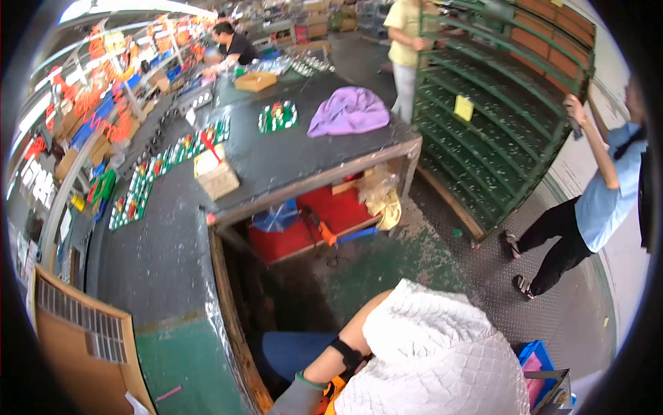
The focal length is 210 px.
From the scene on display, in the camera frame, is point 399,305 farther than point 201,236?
No

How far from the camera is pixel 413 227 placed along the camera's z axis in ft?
4.33

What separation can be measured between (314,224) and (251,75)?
1.04m

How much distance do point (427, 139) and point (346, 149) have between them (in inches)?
35.02

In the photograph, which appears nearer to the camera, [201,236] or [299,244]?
[201,236]

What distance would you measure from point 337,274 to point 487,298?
972 millimetres

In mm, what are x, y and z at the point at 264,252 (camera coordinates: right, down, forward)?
(-315, 250, 948)

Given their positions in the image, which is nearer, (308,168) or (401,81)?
(308,168)

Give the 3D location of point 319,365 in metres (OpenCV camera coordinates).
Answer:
(-0.020, 0.276, 0.276)

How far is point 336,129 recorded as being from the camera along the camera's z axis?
71.1 centimetres

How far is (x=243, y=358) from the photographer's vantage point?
1.260 feet

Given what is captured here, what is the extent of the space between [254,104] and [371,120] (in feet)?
1.95

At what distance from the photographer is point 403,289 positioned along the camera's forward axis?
29.7 cm

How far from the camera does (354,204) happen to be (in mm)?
1049

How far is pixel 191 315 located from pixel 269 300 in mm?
660

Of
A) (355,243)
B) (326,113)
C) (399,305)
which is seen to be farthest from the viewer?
(355,243)

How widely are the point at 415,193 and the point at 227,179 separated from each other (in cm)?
130.7

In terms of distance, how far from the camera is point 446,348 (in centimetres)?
13.0

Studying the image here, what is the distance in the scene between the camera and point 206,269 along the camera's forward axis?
0.48m

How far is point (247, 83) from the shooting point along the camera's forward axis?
110.3cm

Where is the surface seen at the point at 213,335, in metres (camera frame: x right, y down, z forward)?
(-0.286, 0.328, 0.378)

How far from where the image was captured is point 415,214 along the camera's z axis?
1374 millimetres

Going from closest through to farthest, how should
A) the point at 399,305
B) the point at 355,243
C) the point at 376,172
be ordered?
the point at 399,305 → the point at 376,172 → the point at 355,243
